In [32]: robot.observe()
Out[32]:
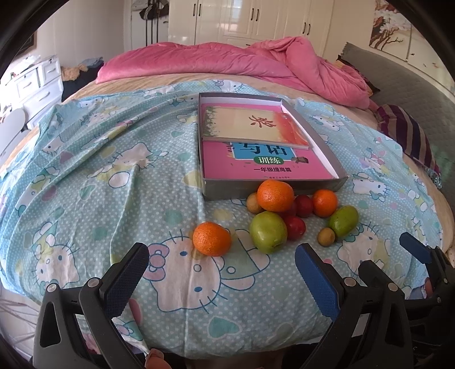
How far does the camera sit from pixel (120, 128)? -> 0.273 meters
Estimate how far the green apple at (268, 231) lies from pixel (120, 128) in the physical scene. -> 0.308 meters
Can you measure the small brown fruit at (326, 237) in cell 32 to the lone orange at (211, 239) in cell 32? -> 0.137 meters
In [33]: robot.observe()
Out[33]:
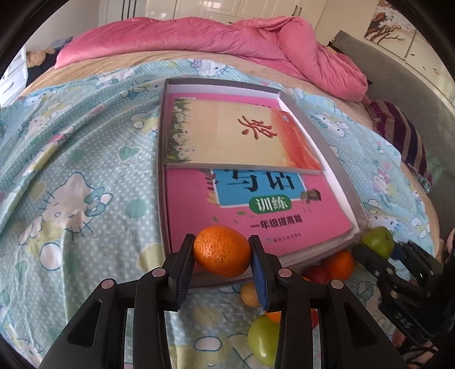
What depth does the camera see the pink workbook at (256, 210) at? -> 0.174 meters
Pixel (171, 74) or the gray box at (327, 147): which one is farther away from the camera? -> Pixel (171, 74)
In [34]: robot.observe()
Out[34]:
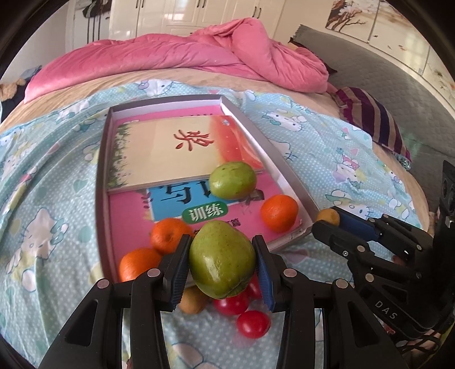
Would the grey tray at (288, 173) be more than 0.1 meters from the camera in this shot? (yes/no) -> Yes
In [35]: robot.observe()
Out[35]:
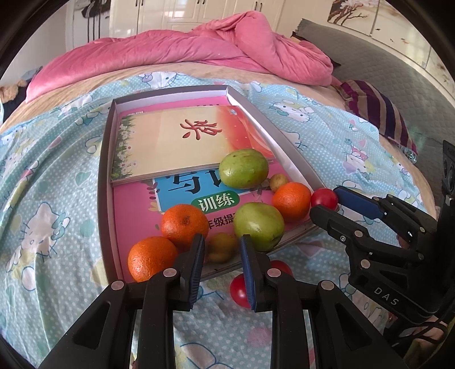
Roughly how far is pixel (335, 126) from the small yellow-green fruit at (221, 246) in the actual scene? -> 0.419 meters
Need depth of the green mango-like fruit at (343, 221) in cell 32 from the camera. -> 0.180 meters
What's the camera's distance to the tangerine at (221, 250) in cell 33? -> 0.092 meters
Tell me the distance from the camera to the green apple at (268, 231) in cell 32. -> 0.165 meters
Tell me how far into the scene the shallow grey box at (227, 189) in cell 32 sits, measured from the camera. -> 0.214 meters
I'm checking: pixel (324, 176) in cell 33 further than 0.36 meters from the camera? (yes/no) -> No
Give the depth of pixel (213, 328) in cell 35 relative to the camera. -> 0.111 meters
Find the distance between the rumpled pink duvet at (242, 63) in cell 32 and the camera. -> 0.616 meters
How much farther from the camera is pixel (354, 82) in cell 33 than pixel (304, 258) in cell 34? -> 0.262 meters
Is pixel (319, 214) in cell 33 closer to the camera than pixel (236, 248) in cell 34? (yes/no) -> No
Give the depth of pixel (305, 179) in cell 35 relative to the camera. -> 0.202 meters
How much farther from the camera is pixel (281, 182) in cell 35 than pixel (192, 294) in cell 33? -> 0.057 meters
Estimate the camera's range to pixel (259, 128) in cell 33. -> 0.234 meters
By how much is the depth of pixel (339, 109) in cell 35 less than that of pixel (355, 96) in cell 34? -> 0.178 meters
